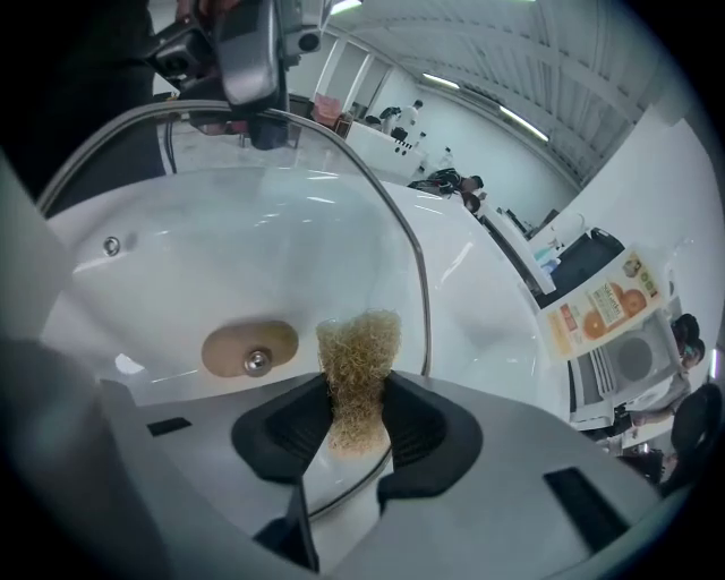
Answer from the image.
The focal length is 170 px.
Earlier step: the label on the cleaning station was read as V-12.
[request] checking depth order, the surface at (354, 136) or the surface at (466, 303) nearer the camera?
[reply] the surface at (466, 303)
[request] How far do you reckon the surface at (431, 297) is from the scrubber at (358, 364), in cm?
[reply] 20.1 cm
[request] From this vantage point, how far off is the scrubber at (358, 364), in cm?
[reply] 8.7 cm
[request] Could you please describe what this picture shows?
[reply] A gripper with dark jaws holds a tangled, brownish-yellow scrubber over a shiny white basin, with people and counters in the room behind.
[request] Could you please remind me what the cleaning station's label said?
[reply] V-12
[request] What distance is the surface at (443, 307) from the camera at, in cm?
[reply] 26.2 cm
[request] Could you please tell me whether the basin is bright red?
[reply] No, it's white.
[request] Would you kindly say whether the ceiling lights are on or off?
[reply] They are on.
